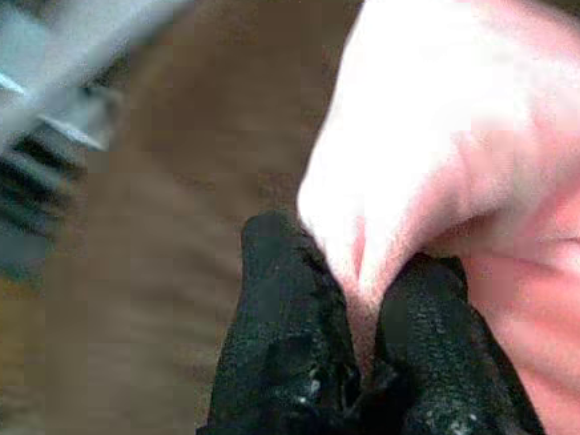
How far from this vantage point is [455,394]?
0.059 m

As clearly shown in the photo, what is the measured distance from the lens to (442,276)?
0.231 ft

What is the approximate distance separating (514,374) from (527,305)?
0.122ft

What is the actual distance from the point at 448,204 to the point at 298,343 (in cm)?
3.1

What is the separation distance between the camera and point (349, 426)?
62 millimetres

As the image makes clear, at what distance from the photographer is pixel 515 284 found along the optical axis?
0.320 feet

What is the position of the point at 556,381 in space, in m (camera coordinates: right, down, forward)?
(0.048, 0.029, 0.097)

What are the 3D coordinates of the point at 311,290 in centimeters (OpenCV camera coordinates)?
(0.3, 0.9, 6.7)

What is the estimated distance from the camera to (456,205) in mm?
77

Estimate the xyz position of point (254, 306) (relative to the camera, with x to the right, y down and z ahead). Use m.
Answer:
(-0.004, 0.011, 0.069)

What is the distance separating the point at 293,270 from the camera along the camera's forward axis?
2.76 inches

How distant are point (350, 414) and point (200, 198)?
43.9 centimetres

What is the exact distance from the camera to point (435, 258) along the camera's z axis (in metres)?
0.075

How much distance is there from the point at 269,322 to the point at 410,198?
2.6cm

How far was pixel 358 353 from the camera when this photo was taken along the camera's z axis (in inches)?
2.74

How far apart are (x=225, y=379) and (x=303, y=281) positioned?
15 millimetres

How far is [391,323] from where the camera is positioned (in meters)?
0.067

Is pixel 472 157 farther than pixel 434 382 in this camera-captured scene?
Yes

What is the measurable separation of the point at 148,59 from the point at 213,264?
0.676ft
